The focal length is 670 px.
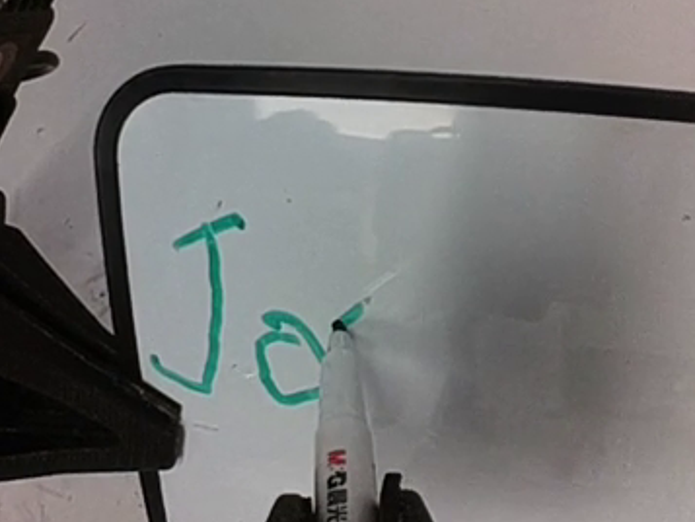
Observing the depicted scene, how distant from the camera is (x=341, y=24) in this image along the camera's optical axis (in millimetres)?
450

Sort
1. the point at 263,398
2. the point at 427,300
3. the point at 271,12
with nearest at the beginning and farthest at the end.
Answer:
the point at 427,300 < the point at 263,398 < the point at 271,12

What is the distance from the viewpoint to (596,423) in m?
0.143

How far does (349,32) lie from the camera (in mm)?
443

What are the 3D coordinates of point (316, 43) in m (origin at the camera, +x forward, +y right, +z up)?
(0.440, -0.021, 0.148)

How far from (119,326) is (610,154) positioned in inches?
4.58

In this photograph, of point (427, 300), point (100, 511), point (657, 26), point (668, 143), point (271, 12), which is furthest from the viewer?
point (271, 12)

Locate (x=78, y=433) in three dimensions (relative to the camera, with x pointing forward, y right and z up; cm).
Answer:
(16.5, -7.1, -4.7)

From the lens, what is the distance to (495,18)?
433 mm

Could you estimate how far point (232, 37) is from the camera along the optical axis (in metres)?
0.459

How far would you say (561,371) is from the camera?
0.138 meters

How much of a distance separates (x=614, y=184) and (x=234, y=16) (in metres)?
0.416

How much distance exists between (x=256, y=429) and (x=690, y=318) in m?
0.103

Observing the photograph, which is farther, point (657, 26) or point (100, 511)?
point (657, 26)

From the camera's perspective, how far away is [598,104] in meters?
0.113

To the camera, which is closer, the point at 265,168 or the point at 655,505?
the point at 265,168

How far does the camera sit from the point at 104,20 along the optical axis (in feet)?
1.635

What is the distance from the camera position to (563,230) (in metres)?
0.124

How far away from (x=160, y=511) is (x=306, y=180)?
11.2 centimetres

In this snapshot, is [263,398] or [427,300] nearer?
[427,300]

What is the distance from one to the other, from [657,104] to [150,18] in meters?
0.461

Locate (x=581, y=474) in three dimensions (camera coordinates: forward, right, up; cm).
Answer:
(15.0, 5.6, -5.2)
